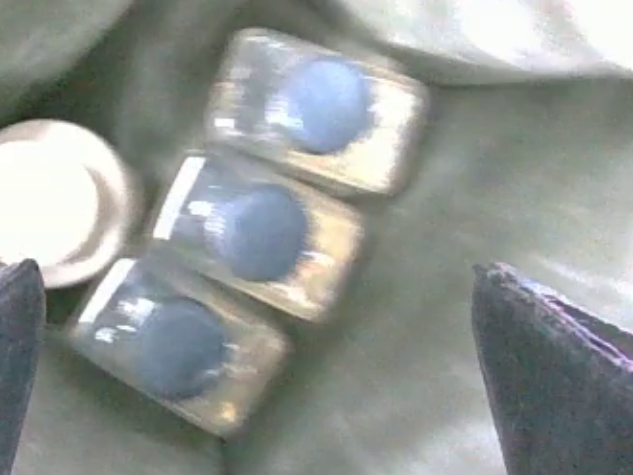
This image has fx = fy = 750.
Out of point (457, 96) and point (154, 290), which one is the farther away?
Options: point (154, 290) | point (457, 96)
point (457, 96)
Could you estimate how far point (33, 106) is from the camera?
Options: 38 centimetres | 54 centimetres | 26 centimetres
38 centimetres
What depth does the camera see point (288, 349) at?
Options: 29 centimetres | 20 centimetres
29 centimetres
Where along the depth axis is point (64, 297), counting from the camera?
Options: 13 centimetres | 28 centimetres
28 centimetres
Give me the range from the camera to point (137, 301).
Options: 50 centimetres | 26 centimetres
26 centimetres
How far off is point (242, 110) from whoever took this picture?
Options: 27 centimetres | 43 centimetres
27 centimetres
